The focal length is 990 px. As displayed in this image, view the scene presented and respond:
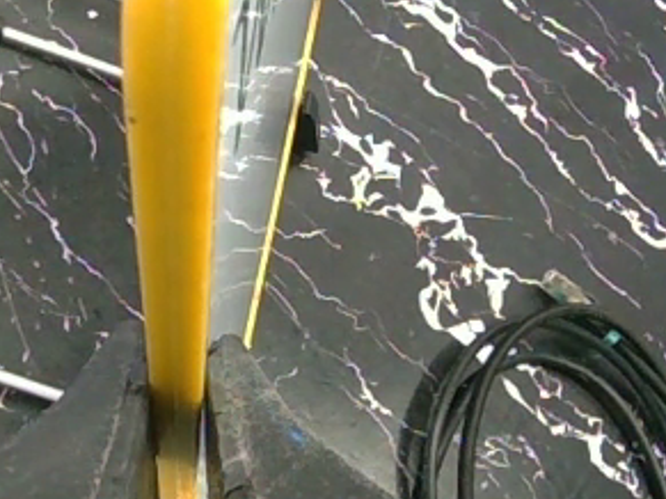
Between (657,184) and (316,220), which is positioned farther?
(657,184)

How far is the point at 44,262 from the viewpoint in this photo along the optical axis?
1.280 feet

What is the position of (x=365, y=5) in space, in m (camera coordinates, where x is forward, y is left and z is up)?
(0.524, -0.015, 0.128)

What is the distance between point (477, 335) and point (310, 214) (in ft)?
0.314

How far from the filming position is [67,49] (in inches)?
16.86

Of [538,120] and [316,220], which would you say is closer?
[316,220]

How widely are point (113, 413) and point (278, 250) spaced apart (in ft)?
1.113

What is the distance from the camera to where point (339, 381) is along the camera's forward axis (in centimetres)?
43.3

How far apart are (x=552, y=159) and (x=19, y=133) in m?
0.281

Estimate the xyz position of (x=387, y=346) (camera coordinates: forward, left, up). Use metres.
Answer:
(0.449, -0.023, -0.043)

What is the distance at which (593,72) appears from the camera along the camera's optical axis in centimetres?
58.1

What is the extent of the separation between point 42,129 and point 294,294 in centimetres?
13.1

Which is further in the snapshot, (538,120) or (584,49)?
(584,49)

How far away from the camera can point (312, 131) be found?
0.469 metres

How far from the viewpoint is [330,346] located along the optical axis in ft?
1.431

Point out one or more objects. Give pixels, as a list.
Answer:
- whiteboard [191,83]

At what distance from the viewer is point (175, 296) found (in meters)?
0.094

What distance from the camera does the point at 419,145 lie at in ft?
1.648
